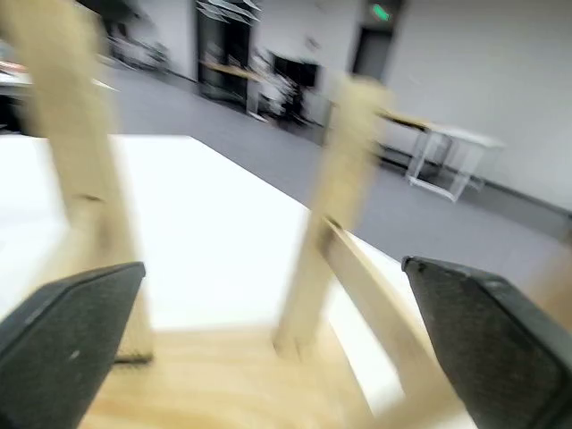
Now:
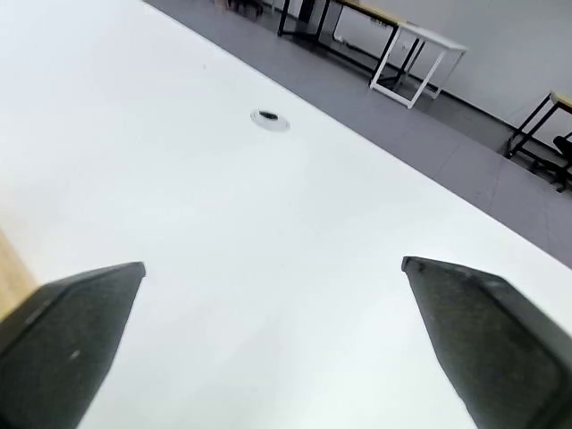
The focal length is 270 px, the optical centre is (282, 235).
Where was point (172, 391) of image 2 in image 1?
out of view
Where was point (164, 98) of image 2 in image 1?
[242, 262]
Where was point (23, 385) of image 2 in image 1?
on the gripper
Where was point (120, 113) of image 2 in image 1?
[206, 288]
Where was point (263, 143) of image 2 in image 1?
[334, 307]
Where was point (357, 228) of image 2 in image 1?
out of view
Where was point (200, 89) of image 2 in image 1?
[272, 246]
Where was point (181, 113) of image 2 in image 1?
[258, 279]
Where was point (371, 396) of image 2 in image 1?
out of view
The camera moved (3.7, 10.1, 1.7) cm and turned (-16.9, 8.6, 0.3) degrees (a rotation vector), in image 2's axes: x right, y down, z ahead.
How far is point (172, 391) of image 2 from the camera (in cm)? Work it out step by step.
Match in image 1: out of view, so can't triangulate
Depth ≈ 14.9 cm
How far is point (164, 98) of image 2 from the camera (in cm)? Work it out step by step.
Match in image 1: (242, 262)
Lens distortion: small
With the camera's turn undone = (242, 262) rotated by (16.9, -8.6, -0.3) degrees = (198, 181)
Shift in y = 181 − 98 = 83 px
Pixels from centre = 181 − 235 = -54 px
Depth = (focal length × move down − pixels from centre × move ahead) / shift = (270 × 10.1 − (-54) × 1.7) / 83 = (2727 − (-91.8)) / 83 = 2818.8 / 83 = 34.0 cm
